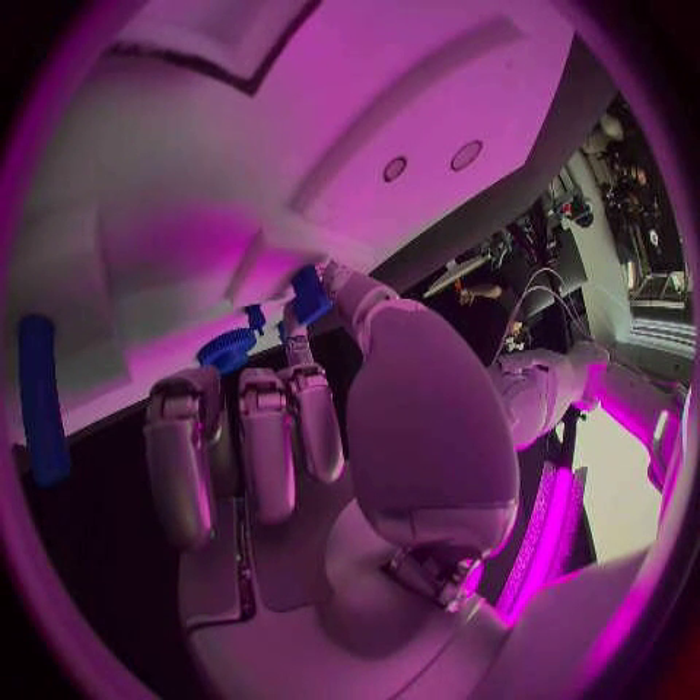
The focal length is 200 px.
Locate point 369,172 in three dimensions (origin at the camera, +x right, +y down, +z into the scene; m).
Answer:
(0.010, -0.060, 0.070)

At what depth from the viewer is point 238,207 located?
6.1 centimetres

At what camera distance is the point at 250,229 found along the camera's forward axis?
0.246 ft

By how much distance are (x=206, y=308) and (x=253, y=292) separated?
1.29 inches

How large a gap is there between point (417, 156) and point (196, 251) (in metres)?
0.10

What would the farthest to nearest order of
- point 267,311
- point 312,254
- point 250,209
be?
1. point 267,311
2. point 312,254
3. point 250,209

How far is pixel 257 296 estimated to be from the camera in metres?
0.12

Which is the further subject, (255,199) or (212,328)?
(212,328)

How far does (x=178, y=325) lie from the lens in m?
0.10

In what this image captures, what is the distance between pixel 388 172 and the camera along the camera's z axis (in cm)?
7.5

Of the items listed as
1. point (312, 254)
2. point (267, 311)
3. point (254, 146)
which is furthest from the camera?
point (267, 311)

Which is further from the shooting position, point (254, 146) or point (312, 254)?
point (312, 254)

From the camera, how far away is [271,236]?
0.271 feet

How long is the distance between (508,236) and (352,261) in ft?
4.16

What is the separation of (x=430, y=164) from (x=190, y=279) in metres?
0.13

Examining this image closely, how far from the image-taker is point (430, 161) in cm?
7.5

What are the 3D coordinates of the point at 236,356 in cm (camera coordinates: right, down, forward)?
(-10.4, 0.5, 17.2)

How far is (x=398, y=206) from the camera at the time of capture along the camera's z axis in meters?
0.11

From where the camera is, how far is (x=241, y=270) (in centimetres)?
9.4

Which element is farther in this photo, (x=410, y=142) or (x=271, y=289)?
(x=271, y=289)

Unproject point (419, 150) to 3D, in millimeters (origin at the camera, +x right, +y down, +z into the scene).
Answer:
(33, -71, 67)

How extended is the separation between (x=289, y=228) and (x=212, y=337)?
114mm
